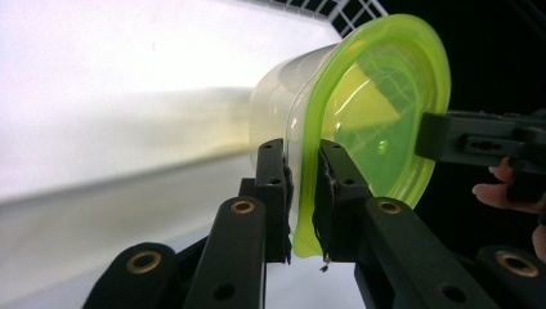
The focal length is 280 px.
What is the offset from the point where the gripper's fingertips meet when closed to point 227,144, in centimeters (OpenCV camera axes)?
(-7.6, -2.2, 29.0)

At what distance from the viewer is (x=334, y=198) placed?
0.078 meters

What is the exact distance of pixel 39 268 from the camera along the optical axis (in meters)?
0.233

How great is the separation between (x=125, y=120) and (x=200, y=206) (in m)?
0.139

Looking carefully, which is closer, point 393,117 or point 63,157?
point 393,117

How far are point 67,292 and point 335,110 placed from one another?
0.274m

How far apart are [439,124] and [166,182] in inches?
11.43

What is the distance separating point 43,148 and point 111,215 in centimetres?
9.6

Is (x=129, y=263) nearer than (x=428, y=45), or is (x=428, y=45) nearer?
(x=129, y=263)

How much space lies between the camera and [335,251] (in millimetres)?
83

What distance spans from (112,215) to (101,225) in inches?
0.55

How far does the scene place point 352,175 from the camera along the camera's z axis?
0.269 ft

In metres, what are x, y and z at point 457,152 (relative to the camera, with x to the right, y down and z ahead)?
(0.085, -0.001, 0.128)

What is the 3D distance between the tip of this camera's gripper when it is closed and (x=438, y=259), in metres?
0.066

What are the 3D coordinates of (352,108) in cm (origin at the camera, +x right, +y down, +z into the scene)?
(4.5, -2.6, 16.0)

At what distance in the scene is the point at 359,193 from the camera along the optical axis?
0.077m

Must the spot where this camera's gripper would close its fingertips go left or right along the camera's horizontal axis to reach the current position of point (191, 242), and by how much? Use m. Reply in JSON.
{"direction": "left", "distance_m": 0.101}

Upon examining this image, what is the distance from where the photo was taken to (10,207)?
243 millimetres

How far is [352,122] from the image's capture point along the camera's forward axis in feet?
0.536

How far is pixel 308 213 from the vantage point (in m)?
0.113

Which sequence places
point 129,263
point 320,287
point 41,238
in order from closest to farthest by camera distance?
1. point 129,263
2. point 41,238
3. point 320,287

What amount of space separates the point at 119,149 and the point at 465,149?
326 mm

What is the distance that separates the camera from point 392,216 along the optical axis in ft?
0.221

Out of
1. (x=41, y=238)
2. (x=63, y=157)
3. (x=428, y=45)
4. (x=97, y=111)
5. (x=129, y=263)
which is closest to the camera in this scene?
(x=129, y=263)

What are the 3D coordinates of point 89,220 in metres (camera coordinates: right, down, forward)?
(-0.178, 0.064, 0.269)

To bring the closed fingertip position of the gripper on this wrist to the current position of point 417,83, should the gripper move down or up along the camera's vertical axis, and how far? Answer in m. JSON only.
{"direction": "up", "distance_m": 0.050}
